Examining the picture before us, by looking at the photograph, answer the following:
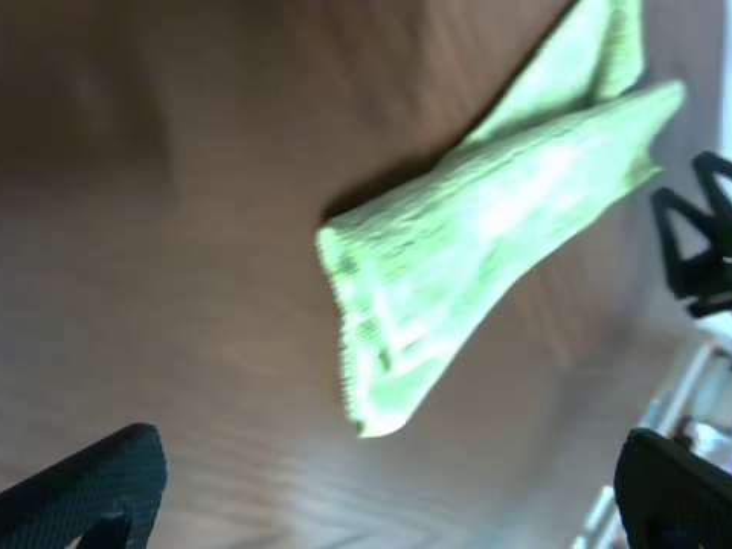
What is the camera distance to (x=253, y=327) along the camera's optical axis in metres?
0.20

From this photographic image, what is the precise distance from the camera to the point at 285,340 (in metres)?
0.21

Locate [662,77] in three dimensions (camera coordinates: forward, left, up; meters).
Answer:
(0.387, -0.239, 0.159)

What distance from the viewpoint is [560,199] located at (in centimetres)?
28.9

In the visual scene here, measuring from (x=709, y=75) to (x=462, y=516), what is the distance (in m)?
0.48

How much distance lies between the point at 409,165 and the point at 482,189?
0.115ft

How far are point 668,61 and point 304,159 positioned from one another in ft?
1.16

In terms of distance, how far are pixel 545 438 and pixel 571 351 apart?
4.20 inches

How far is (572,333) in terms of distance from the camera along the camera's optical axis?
1.490 ft

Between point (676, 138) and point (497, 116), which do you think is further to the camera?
point (676, 138)

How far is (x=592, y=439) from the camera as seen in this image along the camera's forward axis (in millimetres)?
662

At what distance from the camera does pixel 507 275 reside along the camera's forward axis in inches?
10.77

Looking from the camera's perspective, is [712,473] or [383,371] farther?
[383,371]

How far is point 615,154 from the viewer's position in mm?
309

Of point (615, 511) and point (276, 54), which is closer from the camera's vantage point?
point (276, 54)

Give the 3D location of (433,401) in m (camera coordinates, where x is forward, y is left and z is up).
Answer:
(0.321, -0.045, -0.083)

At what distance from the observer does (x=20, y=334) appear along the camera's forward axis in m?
0.14

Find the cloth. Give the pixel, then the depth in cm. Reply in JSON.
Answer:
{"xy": [505, 214], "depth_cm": 25.0}
